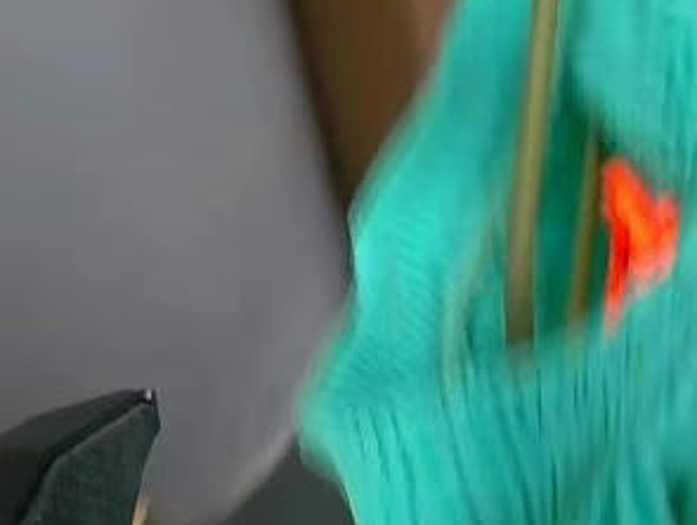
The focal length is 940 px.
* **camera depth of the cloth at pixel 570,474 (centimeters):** 11
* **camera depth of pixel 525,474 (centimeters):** 12
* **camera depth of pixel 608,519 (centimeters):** 13
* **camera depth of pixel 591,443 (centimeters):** 12
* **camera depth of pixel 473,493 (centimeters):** 12
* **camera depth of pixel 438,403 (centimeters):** 11
